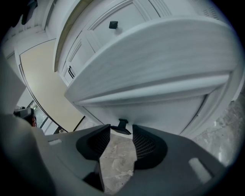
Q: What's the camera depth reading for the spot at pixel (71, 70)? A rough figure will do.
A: 352 mm
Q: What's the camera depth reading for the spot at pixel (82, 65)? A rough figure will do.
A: 292 mm
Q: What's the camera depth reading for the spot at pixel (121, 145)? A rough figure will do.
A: 336 mm
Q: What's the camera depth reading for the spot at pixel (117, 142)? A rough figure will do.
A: 357 mm
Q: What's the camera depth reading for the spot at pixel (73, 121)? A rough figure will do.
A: 689 mm
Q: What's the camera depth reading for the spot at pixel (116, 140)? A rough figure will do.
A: 378 mm
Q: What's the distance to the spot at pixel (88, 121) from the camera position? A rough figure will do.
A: 707 mm
